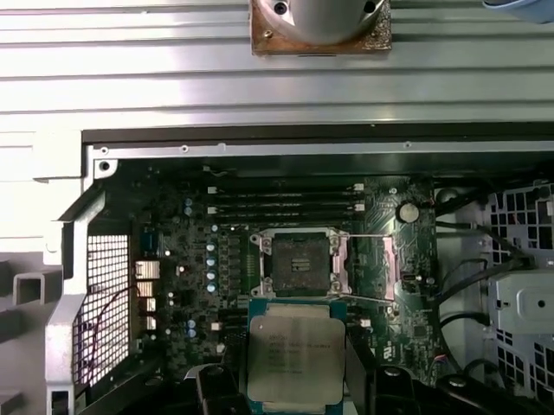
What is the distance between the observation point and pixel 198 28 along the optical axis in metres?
0.391

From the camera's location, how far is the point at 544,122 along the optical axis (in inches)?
8.28

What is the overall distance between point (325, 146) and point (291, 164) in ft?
0.351

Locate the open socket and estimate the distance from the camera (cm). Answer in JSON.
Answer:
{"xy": [300, 262], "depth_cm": 35.3}

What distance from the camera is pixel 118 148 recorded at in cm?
21.1

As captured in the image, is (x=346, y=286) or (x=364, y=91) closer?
(x=346, y=286)

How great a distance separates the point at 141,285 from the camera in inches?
12.79

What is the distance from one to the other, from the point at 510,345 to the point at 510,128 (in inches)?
9.48

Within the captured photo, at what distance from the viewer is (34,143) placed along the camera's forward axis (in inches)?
8.31

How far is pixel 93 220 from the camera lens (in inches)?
8.88

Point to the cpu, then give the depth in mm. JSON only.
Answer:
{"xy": [294, 356], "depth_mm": 151}

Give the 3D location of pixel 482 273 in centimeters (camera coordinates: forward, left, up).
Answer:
(29.1, -17.7, -5.4)

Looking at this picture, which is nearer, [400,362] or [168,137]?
[168,137]

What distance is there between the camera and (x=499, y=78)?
387mm

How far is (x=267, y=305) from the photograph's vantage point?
15.5cm

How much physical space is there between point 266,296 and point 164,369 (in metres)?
0.127

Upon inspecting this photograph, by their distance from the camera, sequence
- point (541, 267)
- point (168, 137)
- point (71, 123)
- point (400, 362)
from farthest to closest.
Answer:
point (71, 123), point (400, 362), point (541, 267), point (168, 137)

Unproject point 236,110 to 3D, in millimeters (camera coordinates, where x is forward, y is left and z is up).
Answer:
(386, 43, 113)

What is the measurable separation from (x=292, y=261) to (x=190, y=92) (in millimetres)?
220
